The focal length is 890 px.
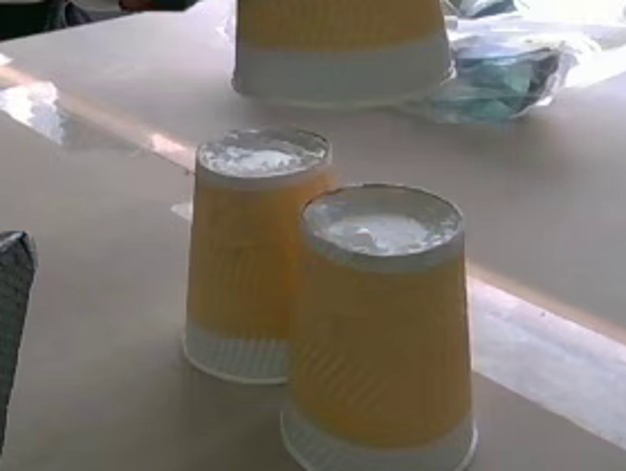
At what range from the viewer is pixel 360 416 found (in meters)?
0.291

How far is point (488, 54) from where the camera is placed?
55.9 cm

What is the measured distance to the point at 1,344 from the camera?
9.2cm

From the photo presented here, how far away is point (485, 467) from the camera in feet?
1.020

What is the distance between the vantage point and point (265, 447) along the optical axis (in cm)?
32.2

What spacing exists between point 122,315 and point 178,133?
0.218 m

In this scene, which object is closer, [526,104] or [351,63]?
[351,63]

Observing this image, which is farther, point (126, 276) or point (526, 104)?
point (526, 104)

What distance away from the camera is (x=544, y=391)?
34.7 cm

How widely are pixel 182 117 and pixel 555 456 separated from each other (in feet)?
1.245

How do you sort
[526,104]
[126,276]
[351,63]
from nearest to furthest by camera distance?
[351,63]
[126,276]
[526,104]

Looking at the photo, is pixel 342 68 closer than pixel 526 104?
Yes

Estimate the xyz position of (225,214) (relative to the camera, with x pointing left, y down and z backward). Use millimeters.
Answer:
(32, -8, -327)

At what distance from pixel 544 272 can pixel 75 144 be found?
309mm

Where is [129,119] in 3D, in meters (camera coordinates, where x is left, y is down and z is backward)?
(0.127, -0.080, -0.612)

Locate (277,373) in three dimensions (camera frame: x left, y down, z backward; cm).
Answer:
(1.4, 5.3, -35.1)

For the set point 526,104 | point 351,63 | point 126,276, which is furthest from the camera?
point 526,104

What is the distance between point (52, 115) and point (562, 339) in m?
0.398

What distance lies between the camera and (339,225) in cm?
28.8

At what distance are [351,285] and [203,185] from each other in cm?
8.3

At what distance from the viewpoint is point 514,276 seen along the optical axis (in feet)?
1.378

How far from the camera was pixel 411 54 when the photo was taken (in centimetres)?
29.0

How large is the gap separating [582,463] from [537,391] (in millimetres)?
40
